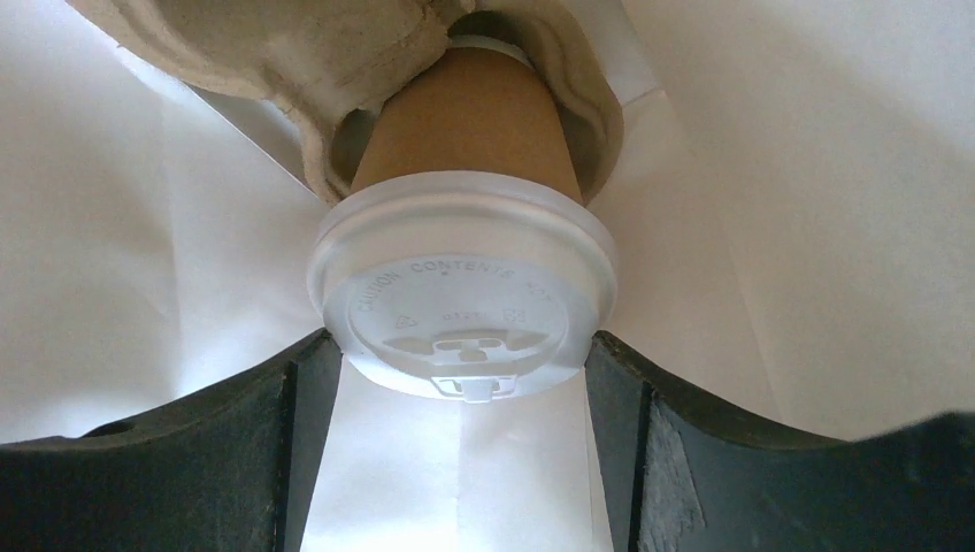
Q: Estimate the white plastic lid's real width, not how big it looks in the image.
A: 80mm.
